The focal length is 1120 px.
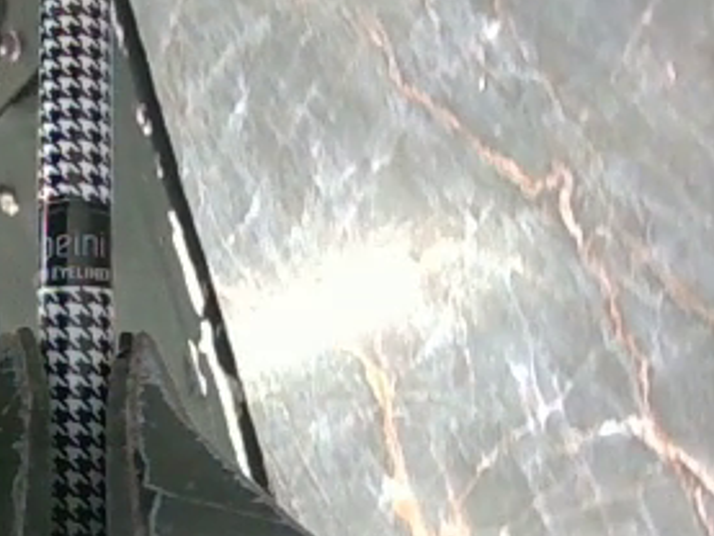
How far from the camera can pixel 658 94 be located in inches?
8.35

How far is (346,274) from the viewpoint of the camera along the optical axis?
0.885 feet

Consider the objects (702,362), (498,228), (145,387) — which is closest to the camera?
(145,387)

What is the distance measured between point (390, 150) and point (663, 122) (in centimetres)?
6.4

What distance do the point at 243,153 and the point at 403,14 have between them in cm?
6.2

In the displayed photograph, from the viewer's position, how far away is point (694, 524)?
0.708ft

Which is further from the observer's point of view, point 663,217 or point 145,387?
point 663,217

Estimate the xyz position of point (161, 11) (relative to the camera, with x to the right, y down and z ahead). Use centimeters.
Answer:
(-5.6, -7.3, 31.2)

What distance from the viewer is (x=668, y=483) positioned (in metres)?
0.22

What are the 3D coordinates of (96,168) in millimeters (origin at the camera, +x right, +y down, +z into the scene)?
(-32, -12, 134)

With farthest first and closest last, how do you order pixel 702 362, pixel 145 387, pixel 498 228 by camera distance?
1. pixel 498 228
2. pixel 702 362
3. pixel 145 387

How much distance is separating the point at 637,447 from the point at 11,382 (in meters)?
0.14

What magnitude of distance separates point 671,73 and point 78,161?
0.12 meters

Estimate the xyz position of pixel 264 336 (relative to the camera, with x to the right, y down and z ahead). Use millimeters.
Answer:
(-25, 18, 293)

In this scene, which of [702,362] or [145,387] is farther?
[702,362]

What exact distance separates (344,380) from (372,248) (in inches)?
1.33

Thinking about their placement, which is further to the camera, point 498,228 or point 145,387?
point 498,228

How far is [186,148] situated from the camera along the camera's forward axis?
30.9 centimetres

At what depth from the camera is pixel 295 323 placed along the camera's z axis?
0.28 meters

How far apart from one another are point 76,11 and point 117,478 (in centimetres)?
6.7

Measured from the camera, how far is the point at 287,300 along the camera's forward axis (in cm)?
28.5

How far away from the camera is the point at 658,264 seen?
215 millimetres

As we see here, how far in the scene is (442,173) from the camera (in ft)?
0.81
